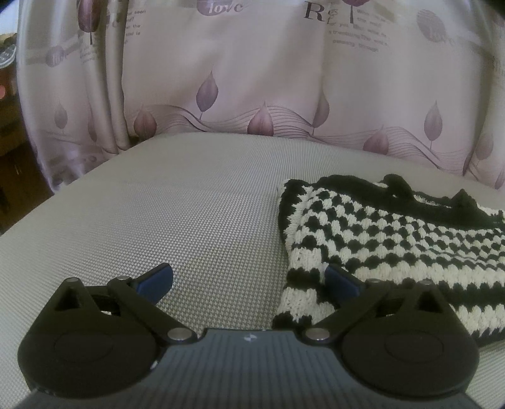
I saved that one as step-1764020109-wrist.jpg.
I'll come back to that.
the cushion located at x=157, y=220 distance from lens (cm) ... 22.8
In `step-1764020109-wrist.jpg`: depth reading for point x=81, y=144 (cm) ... 61.4
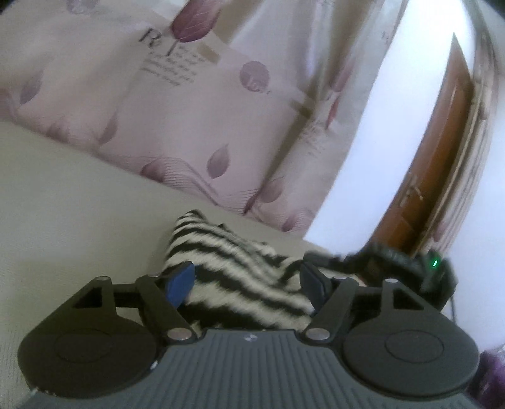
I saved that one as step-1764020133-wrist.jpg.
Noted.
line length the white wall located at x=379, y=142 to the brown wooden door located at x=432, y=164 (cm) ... 57.9
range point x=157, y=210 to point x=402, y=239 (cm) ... 129.2
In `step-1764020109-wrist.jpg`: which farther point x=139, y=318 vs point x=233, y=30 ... point x=233, y=30
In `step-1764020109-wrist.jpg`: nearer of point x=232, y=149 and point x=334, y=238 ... point x=334, y=238
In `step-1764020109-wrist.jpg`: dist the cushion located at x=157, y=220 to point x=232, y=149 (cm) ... 22.6
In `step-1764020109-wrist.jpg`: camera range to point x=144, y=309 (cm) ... 7.3
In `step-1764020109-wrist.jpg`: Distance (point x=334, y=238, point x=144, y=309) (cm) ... 14.0
